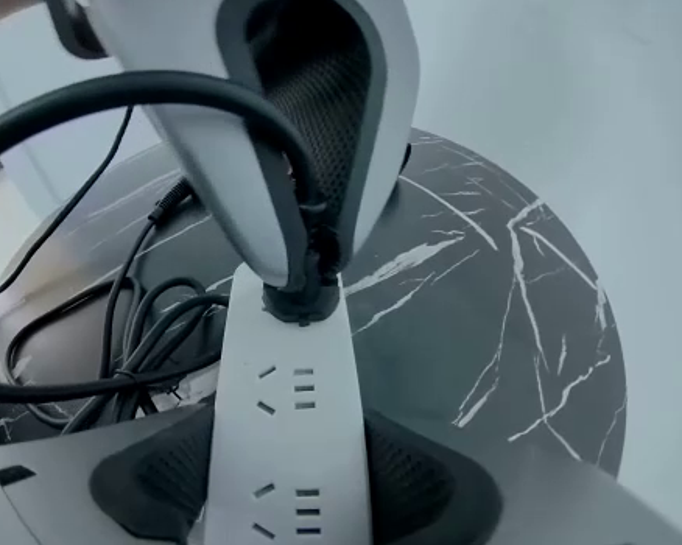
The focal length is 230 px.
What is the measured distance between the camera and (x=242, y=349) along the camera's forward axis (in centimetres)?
9.0

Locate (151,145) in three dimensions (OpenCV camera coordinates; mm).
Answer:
(-395, -289, 378)

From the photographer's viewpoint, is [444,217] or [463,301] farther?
[444,217]

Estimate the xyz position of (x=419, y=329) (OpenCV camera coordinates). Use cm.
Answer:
(4.7, 3.3, 13.6)

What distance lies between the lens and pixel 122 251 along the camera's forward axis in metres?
0.162

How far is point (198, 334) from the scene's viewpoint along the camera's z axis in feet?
0.390

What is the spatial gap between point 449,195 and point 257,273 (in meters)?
0.251

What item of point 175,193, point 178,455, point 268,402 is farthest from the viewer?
point 175,193

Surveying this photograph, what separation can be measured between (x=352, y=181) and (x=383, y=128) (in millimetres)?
21

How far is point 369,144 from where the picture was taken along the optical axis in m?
0.069

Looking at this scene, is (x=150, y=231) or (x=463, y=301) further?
(x=150, y=231)

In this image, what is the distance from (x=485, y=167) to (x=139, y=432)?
0.459 metres

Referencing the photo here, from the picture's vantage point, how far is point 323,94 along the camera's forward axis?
70mm

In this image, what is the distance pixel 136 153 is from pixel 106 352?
492mm

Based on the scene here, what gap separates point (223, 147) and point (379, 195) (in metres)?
0.051

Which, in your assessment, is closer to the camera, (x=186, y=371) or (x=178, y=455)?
(x=178, y=455)

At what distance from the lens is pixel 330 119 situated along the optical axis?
2.74 inches

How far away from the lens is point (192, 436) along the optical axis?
0.055 meters

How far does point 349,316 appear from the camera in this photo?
13.7 centimetres

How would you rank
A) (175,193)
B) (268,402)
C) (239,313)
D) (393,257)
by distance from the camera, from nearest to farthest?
(268,402)
(239,313)
(393,257)
(175,193)

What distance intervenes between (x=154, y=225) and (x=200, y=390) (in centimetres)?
18.1

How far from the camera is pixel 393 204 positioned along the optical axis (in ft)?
0.747

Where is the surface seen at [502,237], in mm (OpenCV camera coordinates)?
(155, -35, 210)
